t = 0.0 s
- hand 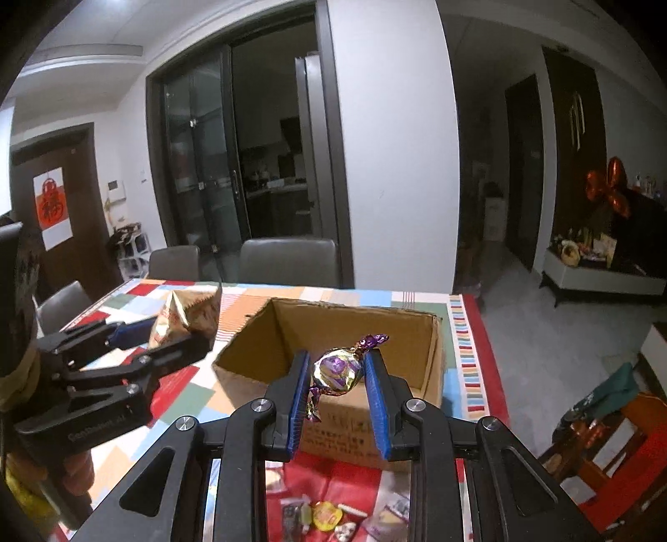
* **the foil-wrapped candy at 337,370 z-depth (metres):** 0.112
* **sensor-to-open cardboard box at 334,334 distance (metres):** 0.354
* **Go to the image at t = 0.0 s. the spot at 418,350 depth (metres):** 0.322
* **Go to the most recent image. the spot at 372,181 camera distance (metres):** 1.252
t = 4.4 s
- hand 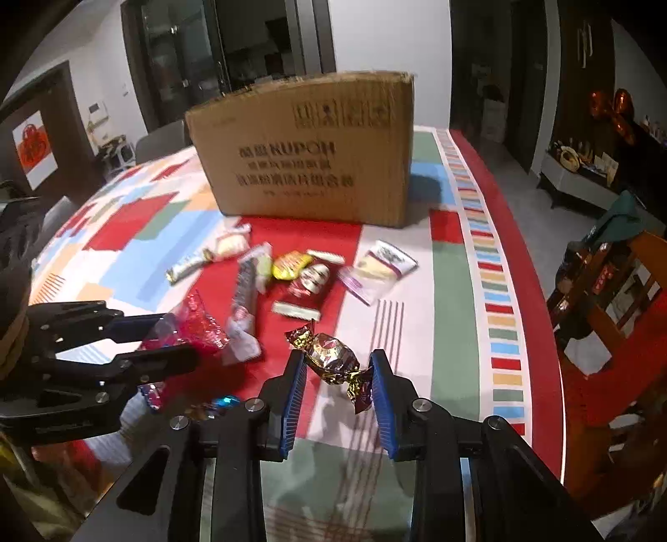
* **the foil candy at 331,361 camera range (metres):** 0.118
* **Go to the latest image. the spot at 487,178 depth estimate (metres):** 0.320
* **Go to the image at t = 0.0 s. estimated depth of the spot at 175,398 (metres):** 0.373
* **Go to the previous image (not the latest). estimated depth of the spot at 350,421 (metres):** 0.203
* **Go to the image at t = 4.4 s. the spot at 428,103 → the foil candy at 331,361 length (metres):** 1.423
